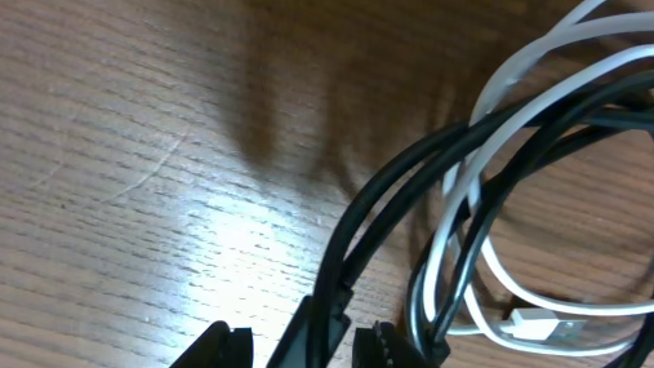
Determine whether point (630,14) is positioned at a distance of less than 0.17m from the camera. yes
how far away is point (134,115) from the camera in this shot 11.2cm
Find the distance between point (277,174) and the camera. 12.2cm
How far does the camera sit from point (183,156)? 11.7cm
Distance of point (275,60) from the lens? 11.0cm
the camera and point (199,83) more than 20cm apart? no
